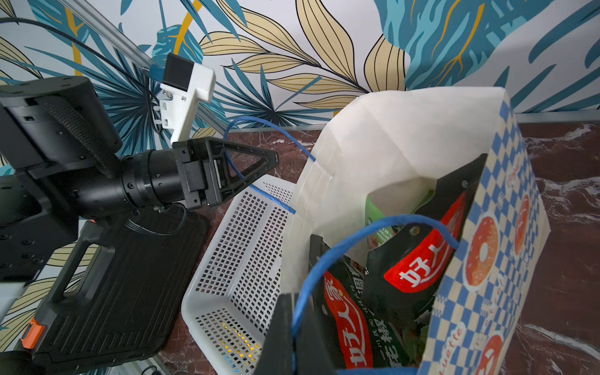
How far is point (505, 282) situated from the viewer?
6.88 inches

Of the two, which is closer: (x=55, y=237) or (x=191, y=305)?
(x=55, y=237)

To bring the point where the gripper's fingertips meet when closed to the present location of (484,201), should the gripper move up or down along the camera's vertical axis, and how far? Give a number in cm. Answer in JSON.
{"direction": "up", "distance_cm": 4.0}

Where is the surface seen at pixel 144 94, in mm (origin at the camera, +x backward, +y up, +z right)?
(-670, 267, -477)

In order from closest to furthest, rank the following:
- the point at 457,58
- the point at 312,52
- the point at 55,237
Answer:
the point at 55,237
the point at 457,58
the point at 312,52

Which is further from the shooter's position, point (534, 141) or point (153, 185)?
point (534, 141)

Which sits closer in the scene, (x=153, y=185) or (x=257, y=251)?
(x=153, y=185)

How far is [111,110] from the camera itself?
0.603m

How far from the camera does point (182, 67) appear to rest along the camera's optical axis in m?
0.216

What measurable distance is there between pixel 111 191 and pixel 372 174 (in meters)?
0.330

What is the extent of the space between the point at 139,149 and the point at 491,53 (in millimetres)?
887

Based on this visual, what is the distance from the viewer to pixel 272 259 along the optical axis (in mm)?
533

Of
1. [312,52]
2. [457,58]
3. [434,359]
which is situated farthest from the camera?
[312,52]

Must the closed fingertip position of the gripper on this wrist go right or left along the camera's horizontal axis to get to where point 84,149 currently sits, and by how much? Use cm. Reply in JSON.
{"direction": "left", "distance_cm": 18.3}

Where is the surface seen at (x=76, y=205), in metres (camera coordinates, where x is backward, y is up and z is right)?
(-0.204, -0.019, -0.212)

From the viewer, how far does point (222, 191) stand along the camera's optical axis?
0.222 m

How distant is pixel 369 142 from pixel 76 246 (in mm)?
618

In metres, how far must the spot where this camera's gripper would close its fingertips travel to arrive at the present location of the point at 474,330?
0.148

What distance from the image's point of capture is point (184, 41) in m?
0.545

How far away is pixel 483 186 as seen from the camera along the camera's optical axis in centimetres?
14.1

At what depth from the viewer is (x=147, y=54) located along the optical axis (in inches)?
25.08

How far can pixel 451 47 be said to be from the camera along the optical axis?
1.181ft

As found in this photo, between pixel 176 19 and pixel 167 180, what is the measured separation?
47.3 centimetres

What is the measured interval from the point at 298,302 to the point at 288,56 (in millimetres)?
511

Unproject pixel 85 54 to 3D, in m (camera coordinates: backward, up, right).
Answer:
(-0.551, 0.317, -0.548)

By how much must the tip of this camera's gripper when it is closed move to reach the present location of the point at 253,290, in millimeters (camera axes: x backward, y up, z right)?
(-429, -195, -102)

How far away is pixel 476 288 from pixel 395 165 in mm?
216
